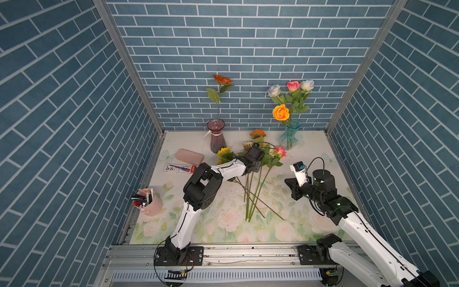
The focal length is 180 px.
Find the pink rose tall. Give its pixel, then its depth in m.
(295, 100), 0.970 m
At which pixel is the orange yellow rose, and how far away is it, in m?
(280, 112), 0.827 m
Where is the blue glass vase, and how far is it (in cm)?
(288, 140), 108.3 cm
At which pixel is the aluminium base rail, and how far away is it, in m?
(224, 266), 0.733 m
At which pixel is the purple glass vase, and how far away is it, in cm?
(216, 125), 101.1 cm
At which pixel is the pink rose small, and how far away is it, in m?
(280, 152), 1.072 m
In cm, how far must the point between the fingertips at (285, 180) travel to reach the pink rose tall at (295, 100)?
45.6
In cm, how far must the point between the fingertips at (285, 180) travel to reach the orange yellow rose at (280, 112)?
31.4
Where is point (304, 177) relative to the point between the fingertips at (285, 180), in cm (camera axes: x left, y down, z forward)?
-4.9, -3.1, -10.5
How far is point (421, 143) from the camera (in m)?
0.637
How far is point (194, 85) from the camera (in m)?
1.004
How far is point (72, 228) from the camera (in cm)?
59.5
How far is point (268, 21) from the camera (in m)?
0.762
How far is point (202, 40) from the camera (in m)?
0.822
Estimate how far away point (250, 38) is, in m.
0.814
